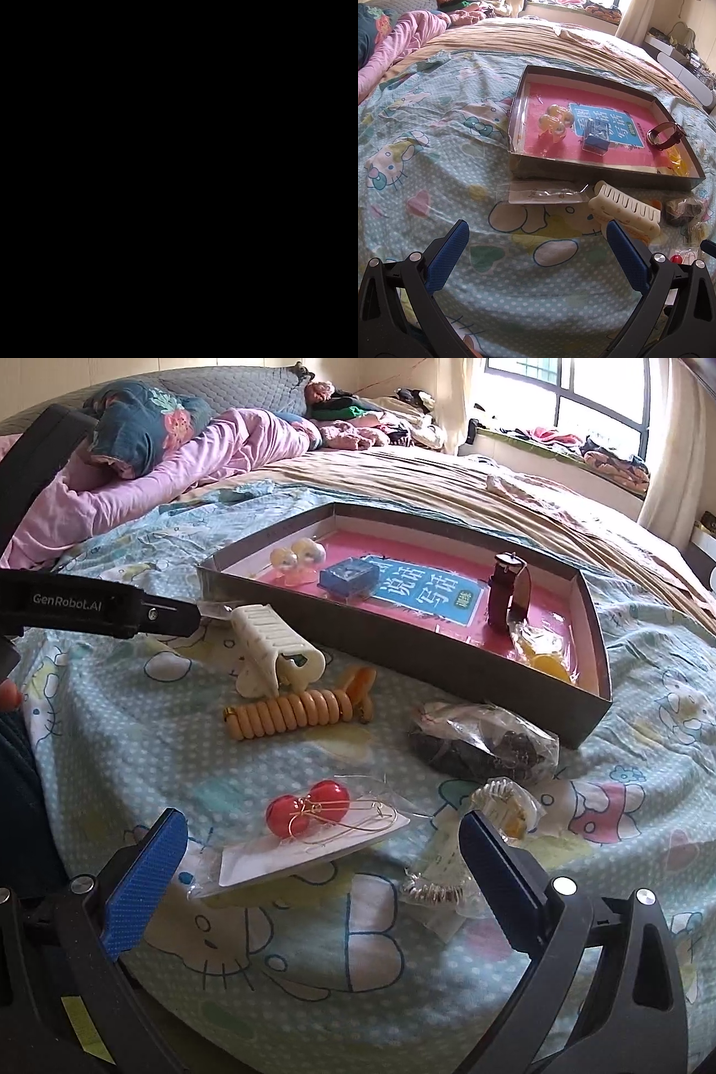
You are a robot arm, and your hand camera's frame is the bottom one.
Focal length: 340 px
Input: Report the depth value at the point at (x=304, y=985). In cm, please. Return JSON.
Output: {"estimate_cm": 9.6}
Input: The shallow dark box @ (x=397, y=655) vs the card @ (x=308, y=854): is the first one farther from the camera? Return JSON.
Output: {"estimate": true}
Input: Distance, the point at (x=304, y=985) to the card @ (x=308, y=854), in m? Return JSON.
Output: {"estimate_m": 0.055}
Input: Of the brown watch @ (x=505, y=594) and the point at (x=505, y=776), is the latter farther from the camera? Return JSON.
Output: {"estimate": false}
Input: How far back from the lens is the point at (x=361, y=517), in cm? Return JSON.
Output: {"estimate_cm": 36.1}
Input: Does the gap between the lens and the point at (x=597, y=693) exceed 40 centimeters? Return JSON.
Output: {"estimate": false}
